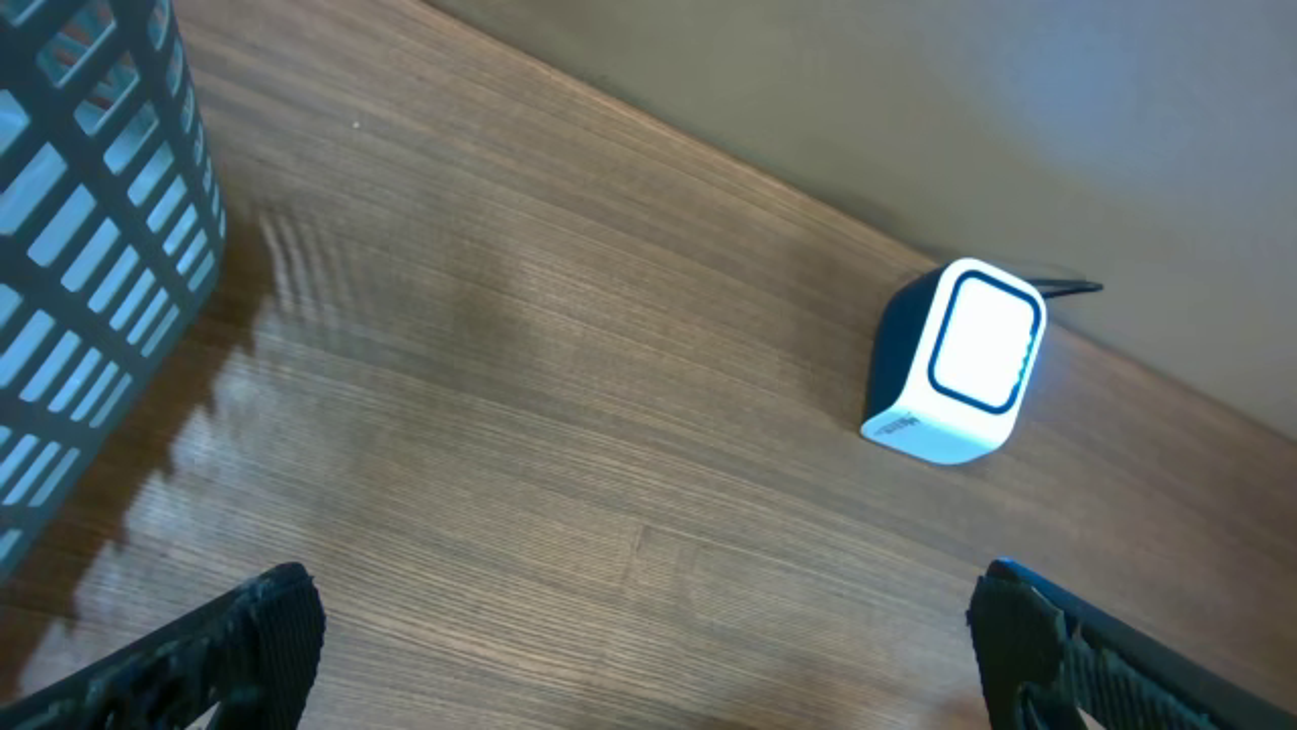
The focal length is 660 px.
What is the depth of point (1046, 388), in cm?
54.2
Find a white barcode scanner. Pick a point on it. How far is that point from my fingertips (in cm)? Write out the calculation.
Where the fingertips would meet: at (644, 600), depth ≈ 9.5 cm
White barcode scanner: at (957, 345), depth ≈ 42.5 cm
Forward = object depth − fingertip depth = 42.5 − 9.5 = 33.0 cm
Right of the fingertips ≈ 20.0 cm
Down from the fingertips ≈ -4.8 cm
Distance = √(forward² + right² + down²) = √(33.0² + 20.0² + (-4.8)²) = 38.9 cm
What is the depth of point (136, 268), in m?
0.26
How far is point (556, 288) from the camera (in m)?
0.43
